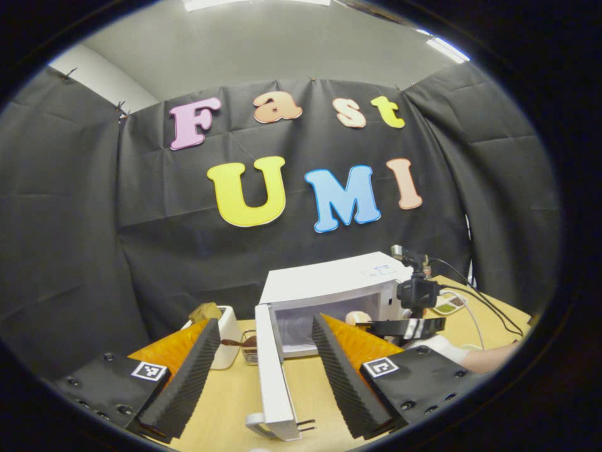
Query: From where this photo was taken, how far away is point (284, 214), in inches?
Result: 35.4 inches
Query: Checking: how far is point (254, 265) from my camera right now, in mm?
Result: 843 millimetres
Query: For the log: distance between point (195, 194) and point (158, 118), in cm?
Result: 67.4 centimetres
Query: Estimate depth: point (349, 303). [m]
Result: 0.565 metres
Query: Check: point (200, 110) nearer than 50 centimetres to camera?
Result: No
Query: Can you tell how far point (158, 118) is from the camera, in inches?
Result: 31.7 inches
